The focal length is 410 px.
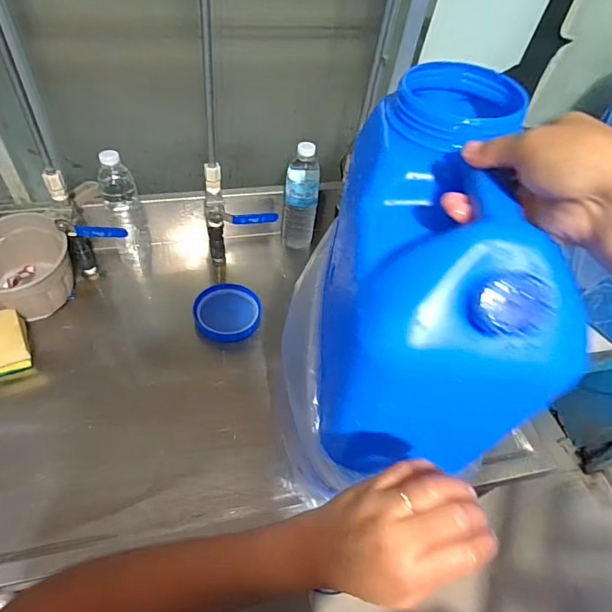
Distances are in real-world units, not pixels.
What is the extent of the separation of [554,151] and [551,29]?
0.756 metres

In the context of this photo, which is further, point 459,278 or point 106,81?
point 106,81

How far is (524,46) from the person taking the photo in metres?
0.835

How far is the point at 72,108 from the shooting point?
31.86 inches

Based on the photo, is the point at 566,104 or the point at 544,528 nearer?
the point at 566,104

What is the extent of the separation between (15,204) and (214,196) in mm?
414

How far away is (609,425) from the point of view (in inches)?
60.04

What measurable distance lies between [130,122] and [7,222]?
1.023ft

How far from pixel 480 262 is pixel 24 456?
62.7 centimetres

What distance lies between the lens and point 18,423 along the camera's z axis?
0.570 m

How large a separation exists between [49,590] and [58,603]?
0.012m

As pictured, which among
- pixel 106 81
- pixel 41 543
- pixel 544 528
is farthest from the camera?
pixel 544 528

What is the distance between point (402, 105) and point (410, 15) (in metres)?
0.456

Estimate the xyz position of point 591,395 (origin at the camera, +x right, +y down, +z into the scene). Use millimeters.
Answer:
(1032, 340, 1567)

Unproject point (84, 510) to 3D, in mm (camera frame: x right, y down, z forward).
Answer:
(-307, 283, 518)

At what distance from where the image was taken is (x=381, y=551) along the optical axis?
0.253 meters

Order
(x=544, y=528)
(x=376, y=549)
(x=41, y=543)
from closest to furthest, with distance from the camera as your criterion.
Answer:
(x=376, y=549) < (x=41, y=543) < (x=544, y=528)

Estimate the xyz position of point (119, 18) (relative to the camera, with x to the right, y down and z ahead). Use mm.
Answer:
(-353, -527, 810)

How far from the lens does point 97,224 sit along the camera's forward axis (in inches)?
31.42

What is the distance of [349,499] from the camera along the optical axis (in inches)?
11.26

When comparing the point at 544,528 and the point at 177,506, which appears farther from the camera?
the point at 544,528

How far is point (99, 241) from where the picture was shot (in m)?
0.864

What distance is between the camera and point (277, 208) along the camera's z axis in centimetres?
88.0
